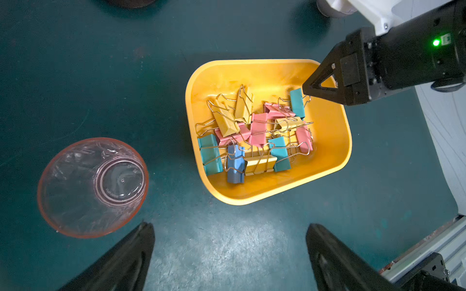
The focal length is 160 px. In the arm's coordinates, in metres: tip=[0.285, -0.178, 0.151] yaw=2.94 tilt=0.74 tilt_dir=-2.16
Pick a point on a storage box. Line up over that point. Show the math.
Storage box: pixel (328, 141)
Spot straight below the gripper: (196, 200)
Offset right in the picture ≈ 0.216 m
Offset up in the picture ≈ 0.087 m
Picture right, in the arm's axes = (cos(yaw), sin(yaw)) = (cos(2.94), sin(2.94)) = (-0.980, 0.200)
Picture up, in the arm's axes = (-sin(yaw), cos(yaw)) = (-0.200, -0.980)
Move = offset right × picture right + offset up × picture up = 0.216 × (-0.980, 0.200) + 0.087 × (-0.200, -0.980) = (-0.229, -0.042) m
Goal = tip + move = (0.285, -0.178) + (-0.229, -0.042) = (0.056, -0.220) m
Distance to move = √((-0.229)² + (-0.042)²) = 0.233 m
Already lined up (within 0.02 m)? 0.233 ≥ 0.02, so no
